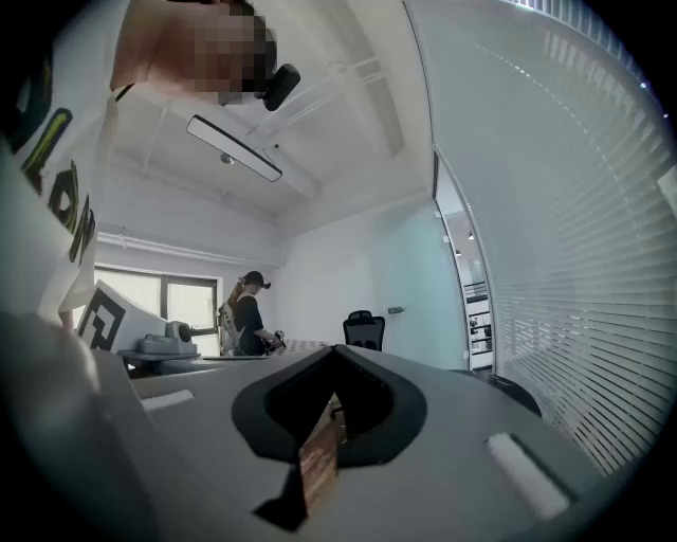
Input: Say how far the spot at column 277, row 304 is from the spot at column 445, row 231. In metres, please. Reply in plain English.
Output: Looks like 3.0m.
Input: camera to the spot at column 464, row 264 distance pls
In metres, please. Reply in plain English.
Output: Depth: 3.1m.
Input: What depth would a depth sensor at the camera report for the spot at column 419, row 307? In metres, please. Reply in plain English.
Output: It's about 1.8m away.
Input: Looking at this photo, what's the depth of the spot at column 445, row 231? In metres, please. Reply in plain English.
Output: It's about 1.7m away.
